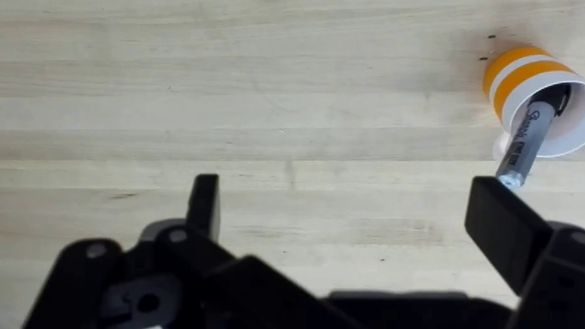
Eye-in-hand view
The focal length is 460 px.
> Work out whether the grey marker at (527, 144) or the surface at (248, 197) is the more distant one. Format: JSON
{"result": "surface at (248, 197)"}
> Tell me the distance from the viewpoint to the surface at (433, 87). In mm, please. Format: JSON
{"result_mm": 467}
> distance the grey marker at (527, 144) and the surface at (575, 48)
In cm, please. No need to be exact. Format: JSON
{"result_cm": 13}
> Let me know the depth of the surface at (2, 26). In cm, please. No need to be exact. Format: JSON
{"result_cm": 44}
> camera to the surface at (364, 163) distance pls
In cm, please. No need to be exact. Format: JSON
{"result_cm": 52}
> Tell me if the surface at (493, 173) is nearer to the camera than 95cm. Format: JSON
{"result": true}
